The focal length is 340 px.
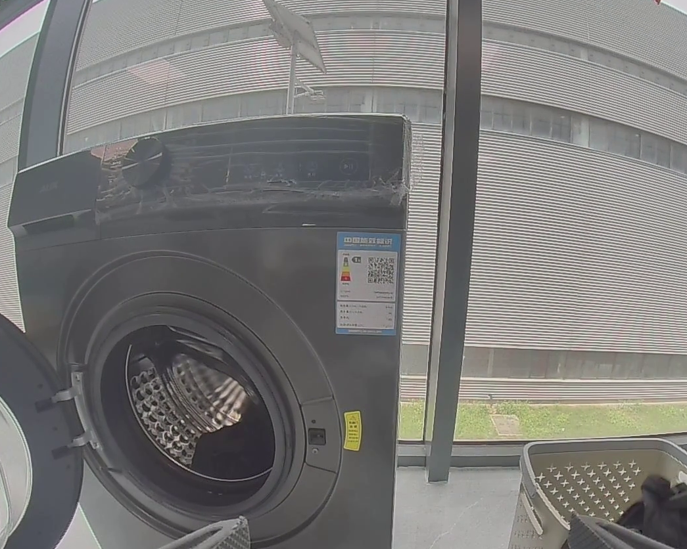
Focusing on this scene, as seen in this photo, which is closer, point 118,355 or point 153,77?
point 118,355

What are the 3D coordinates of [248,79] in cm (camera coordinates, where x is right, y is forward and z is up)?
(-30.5, 102.4, 61.2)

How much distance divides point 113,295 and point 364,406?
0.355m

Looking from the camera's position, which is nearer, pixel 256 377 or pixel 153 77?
pixel 256 377

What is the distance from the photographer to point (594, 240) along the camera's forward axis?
2.988 ft

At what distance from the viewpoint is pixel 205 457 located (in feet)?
1.747

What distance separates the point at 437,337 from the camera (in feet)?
2.957

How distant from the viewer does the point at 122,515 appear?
1.485ft

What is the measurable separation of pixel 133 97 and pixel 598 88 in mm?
1505

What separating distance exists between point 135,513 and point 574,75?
1.529m

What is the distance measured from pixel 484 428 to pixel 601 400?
46.1 centimetres

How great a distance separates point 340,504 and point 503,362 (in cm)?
79.8

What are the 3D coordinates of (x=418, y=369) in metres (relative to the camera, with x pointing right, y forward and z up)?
(0.227, 1.003, -0.288)

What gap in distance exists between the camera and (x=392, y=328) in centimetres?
36.3

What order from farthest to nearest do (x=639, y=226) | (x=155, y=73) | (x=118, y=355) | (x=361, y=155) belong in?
1. (x=155, y=73)
2. (x=639, y=226)
3. (x=118, y=355)
4. (x=361, y=155)

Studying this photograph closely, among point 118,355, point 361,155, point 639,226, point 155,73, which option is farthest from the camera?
point 155,73

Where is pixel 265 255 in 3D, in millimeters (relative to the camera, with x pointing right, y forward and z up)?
(-84, 375, 22)

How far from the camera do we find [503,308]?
38.21 inches

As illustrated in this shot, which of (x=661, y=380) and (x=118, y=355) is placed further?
(x=661, y=380)

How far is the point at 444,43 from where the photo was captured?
93.8 cm

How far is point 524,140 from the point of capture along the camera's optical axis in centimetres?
92.1

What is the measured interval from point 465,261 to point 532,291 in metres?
0.297

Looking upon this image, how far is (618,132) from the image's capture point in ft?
2.855
